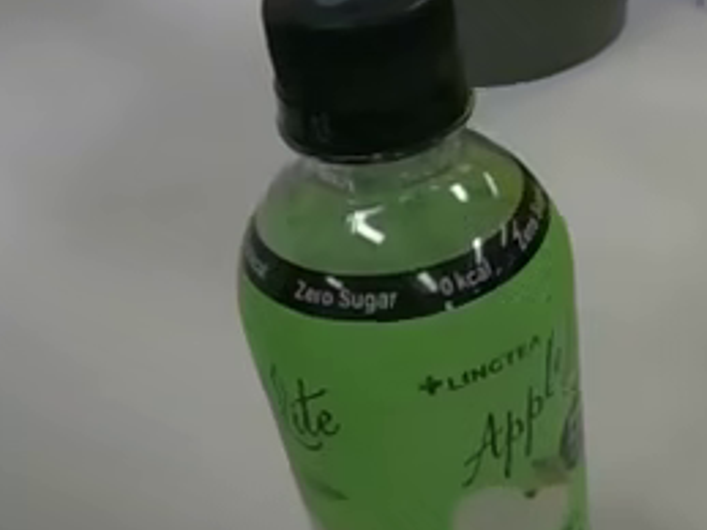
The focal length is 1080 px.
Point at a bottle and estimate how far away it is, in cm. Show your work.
Pixel: (424, 419)
Endpoints: (261, 374), (577, 357)
Span in pixels = sqrt((577 - 261)^2 + (374 - 357)^2) = 316 px
True span ≈ 5.9 cm
Distance = focal length * true span / span in pixels = 1080 * 5.9 / 316 = 20.2 cm
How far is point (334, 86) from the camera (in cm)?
16.1
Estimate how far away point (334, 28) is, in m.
0.16
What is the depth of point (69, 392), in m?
0.41
